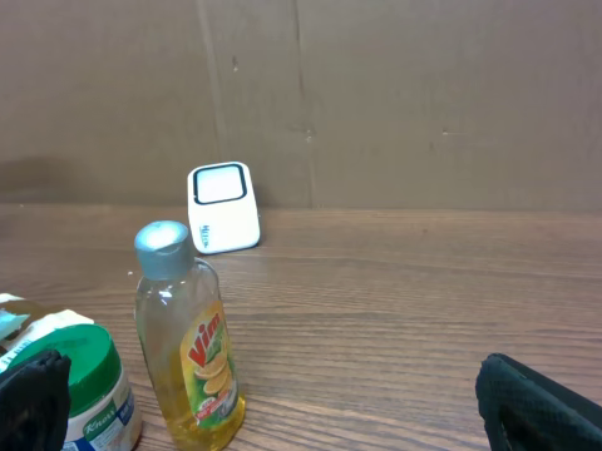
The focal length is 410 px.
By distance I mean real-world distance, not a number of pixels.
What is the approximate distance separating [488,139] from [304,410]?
0.42m

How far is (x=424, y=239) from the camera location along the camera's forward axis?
0.53 meters

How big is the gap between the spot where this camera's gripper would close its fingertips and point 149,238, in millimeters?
152

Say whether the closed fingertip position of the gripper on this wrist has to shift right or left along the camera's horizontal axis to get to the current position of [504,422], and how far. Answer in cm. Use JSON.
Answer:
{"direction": "right", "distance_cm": 4.7}

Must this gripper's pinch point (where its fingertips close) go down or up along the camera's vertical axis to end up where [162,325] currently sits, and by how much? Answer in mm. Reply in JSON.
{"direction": "down", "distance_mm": 24}

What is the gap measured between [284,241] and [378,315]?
0.644 feet

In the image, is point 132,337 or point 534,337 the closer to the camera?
point 534,337

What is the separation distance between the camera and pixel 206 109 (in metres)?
0.63

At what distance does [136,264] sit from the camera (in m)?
0.53

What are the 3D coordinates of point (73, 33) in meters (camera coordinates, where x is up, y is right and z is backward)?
(0.310, -0.367, -0.633)

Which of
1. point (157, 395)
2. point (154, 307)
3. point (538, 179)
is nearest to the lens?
point (154, 307)

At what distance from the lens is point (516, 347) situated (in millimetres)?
344

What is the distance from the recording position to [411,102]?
0.55 meters

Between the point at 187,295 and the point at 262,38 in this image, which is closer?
the point at 187,295

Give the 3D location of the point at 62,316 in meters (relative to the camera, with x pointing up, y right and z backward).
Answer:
(-0.099, -0.261, -0.431)

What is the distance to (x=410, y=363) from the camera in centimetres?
33.9

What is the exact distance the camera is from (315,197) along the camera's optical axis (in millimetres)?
650

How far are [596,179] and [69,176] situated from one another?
2.841 feet

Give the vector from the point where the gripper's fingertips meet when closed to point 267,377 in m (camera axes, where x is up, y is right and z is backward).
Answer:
(-0.092, -0.023, -0.241)

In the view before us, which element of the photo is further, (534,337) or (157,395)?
(534,337)

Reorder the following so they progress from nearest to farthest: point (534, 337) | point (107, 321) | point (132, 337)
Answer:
point (534, 337) → point (132, 337) → point (107, 321)

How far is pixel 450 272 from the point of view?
45.4 cm

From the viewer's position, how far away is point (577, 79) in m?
0.49

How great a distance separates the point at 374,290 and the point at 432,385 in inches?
5.26

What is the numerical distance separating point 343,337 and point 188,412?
0.16 meters

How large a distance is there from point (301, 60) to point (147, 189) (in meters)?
0.37

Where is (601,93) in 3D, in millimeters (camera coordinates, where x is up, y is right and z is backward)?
(156, 352, -489)
